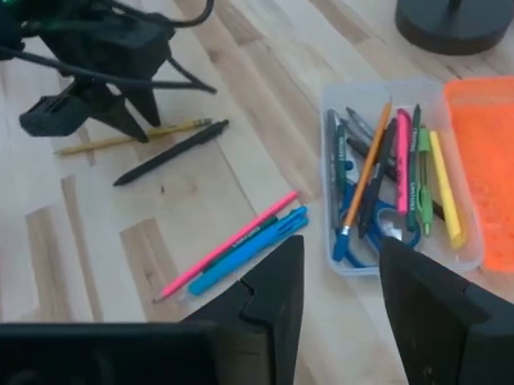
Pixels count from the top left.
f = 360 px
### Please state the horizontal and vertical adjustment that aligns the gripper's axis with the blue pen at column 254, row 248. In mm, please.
Aligning the claw with the blue pen at column 254, row 248 in the end effector's frame takes 62mm to the left and 118mm down.

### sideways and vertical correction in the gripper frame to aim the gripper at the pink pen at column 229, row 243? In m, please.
The alignment correction needed for the pink pen at column 229, row 243 in the tool frame is 0.087m to the left and 0.118m down.

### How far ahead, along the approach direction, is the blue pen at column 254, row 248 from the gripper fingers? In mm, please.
The gripper's remaining advance to be level with the blue pen at column 254, row 248 is 204mm.

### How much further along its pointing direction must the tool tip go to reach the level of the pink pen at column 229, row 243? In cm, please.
The along-axis distance from the fingertips to the pink pen at column 229, row 243 works out to 21.3cm.

